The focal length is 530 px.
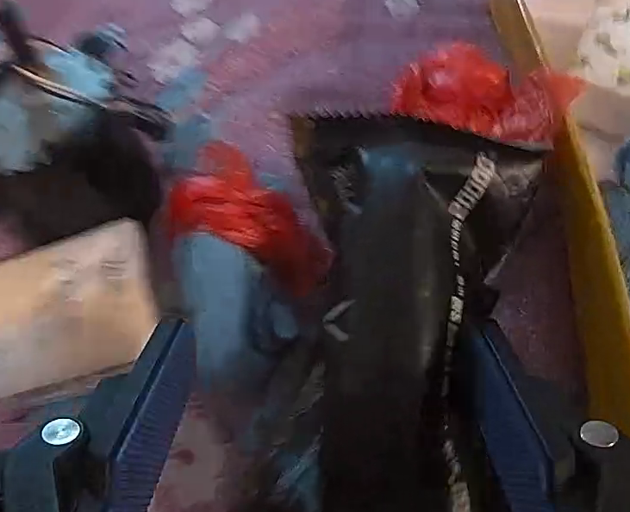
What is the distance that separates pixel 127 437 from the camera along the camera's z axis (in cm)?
7.8

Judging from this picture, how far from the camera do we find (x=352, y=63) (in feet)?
0.712

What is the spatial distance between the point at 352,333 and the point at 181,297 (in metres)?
0.054

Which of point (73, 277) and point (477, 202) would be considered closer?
point (477, 202)

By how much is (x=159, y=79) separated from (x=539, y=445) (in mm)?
215

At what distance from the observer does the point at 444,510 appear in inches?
4.16

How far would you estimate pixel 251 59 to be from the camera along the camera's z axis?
225 mm

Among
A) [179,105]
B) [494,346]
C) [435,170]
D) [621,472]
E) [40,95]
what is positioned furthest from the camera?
[179,105]

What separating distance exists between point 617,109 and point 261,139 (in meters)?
0.134

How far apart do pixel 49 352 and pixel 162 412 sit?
0.231 ft

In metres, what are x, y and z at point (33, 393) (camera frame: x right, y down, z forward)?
(-0.084, 0.043, 0.140)

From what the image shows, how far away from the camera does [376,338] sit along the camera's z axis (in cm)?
11.5

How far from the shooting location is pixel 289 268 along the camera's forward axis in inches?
5.83

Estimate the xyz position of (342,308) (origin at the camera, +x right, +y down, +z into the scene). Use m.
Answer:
(0.006, 0.012, 0.122)

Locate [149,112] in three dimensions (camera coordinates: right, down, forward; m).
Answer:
(-0.044, -0.037, 0.130)

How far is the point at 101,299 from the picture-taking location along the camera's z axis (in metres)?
0.151

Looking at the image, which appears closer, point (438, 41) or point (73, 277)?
point (73, 277)

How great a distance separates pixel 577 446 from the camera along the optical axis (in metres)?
0.072

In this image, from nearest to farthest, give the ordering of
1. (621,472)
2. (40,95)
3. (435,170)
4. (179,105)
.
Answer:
(621,472) < (435,170) < (40,95) < (179,105)

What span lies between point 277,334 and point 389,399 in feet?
0.135

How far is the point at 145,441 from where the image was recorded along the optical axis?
0.085m

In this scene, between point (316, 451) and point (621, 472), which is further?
point (316, 451)
